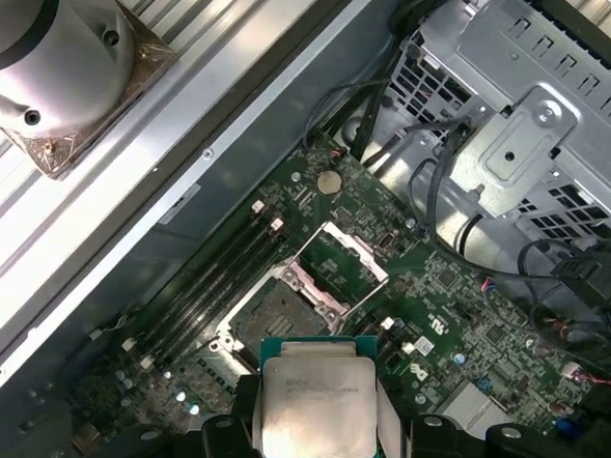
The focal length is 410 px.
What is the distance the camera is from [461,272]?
335 millimetres

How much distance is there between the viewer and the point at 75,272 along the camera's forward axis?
0.18 metres

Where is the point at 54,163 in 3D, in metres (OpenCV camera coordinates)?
(-0.222, -0.058, 0.357)

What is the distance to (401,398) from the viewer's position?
13.2cm

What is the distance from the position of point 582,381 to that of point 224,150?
331 mm

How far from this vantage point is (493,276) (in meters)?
0.32

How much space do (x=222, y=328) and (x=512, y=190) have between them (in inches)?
9.17

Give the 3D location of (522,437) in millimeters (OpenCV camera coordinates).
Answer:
(55, 53, 103)

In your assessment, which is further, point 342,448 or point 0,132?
point 0,132

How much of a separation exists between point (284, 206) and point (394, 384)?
215 mm

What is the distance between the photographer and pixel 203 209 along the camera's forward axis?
0.28 meters

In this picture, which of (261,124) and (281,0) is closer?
(261,124)

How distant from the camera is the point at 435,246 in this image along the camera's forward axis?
0.32 metres

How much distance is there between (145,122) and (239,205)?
0.406 ft

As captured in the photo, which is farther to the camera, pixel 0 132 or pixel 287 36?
pixel 0 132

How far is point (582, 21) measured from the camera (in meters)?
0.27

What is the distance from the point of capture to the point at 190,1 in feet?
1.25
